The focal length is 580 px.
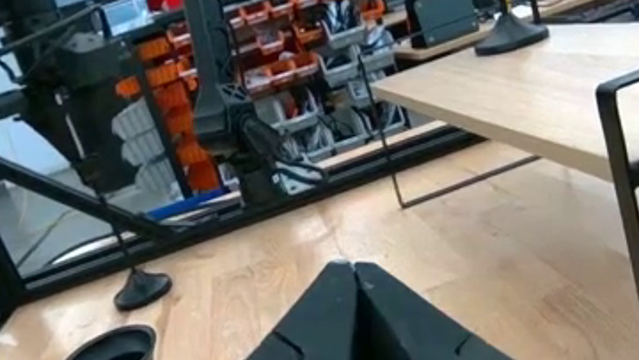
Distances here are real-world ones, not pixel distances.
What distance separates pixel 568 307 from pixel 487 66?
223 millimetres

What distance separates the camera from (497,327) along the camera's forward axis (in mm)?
408

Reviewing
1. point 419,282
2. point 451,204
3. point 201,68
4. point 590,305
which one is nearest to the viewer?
point 590,305

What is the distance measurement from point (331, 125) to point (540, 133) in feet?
7.09

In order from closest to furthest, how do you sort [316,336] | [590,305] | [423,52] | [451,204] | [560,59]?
[316,336] → [590,305] → [560,59] → [451,204] → [423,52]

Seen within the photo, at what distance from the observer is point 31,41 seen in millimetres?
534

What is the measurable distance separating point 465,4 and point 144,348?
2.34 metres

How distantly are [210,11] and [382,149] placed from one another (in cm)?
31.2

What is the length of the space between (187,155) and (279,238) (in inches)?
84.83

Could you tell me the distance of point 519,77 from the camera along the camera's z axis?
0.44 metres

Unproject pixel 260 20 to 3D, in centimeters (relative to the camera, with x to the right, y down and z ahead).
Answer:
(-23.9, -63.6, 228.3)

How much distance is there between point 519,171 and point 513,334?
1.005 feet

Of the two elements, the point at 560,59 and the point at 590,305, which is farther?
the point at 560,59

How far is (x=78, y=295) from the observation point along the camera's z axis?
0.72 m

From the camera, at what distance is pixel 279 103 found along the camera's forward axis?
238.5 centimetres

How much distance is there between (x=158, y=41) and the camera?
2.55m

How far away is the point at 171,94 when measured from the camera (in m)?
2.67

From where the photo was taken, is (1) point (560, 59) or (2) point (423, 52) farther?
(2) point (423, 52)

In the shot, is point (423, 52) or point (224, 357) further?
point (423, 52)

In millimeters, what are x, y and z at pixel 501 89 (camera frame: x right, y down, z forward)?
(131, -65, 421)

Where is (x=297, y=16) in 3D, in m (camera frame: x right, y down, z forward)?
(-0.092, -0.658, 2.318)

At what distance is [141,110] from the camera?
8.896 ft

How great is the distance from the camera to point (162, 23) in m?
2.47
